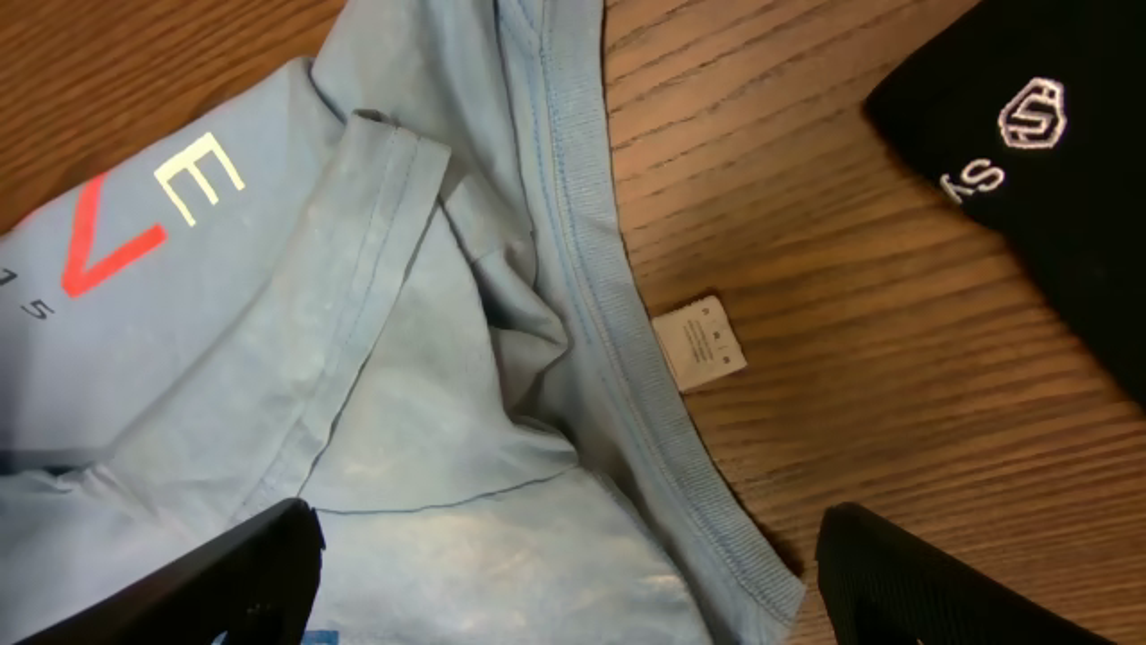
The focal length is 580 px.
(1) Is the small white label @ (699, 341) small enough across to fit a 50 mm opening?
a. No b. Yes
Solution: b
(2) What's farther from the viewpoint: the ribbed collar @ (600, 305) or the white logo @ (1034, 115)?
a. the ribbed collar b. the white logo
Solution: a
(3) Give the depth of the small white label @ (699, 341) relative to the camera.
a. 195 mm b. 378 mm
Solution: a
